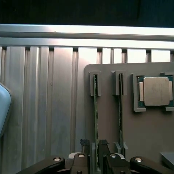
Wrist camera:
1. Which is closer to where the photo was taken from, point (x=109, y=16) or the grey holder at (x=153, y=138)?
The grey holder at (x=153, y=138), by the look of it.
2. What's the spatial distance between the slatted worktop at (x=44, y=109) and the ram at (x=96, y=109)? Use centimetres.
I get 8.6cm.
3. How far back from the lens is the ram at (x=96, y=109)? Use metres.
It's about 0.216m away.
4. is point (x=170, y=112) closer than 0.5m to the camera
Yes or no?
Yes.
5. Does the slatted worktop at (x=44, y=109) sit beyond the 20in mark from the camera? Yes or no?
No.
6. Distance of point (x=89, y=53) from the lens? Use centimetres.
Depth: 23.4cm.
